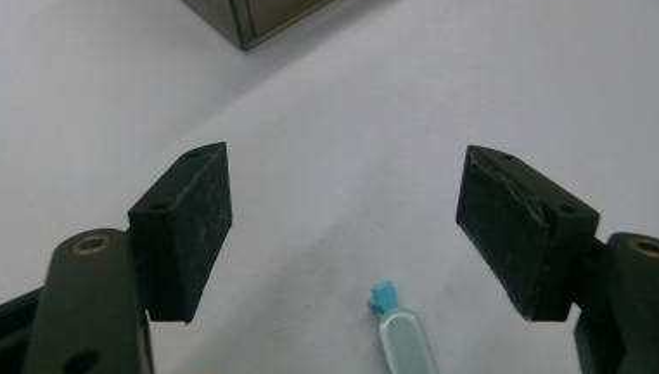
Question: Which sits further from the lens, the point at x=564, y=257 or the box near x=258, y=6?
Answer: box near x=258, y=6

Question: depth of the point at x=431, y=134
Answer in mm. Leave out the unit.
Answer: 177

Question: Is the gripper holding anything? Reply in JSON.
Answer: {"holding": null}

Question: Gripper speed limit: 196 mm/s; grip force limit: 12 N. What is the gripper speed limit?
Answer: 196 mm/s

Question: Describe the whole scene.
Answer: Two black gripper jaws are open above a plain, pale surface. A small translucent item with a light blue end lies near the bottom edge, partly out of view. The corner of a boxy, brownish-grey object shows at the top.

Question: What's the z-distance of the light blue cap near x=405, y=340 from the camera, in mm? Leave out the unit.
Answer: 127

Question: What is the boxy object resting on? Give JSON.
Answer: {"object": "boxy brownish-grey object", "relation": "on", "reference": "pale surface"}

